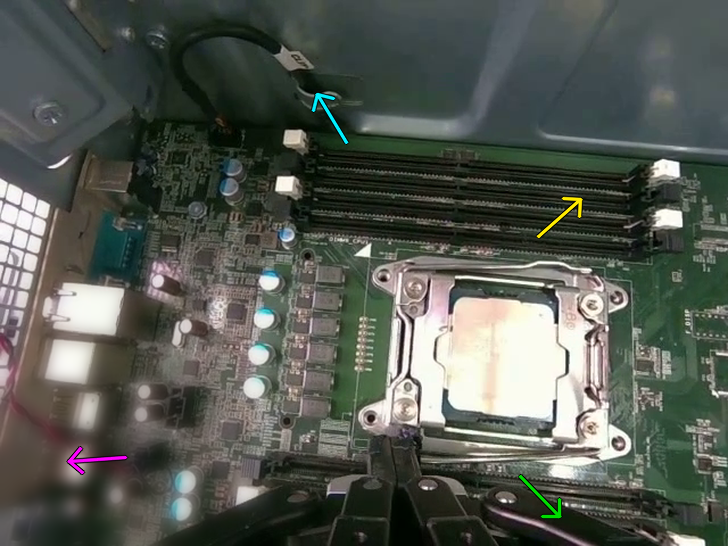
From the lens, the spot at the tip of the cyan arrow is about 17.9 cm away.
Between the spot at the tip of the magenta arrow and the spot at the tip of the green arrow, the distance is 16.1 cm.
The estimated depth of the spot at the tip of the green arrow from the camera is 9.9 cm.
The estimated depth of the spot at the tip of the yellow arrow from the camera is 19.0 cm.
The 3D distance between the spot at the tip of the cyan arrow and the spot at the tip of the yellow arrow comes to 11.7 cm.
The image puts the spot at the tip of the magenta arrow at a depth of 16.0 cm.
